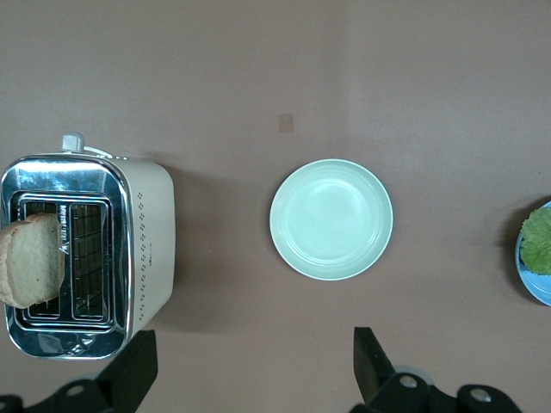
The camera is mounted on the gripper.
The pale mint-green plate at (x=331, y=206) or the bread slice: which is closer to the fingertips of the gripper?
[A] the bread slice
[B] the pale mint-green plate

[A]

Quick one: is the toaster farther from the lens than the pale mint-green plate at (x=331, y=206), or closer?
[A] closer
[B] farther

[A]

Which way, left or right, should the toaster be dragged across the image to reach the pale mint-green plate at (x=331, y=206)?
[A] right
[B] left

[A]

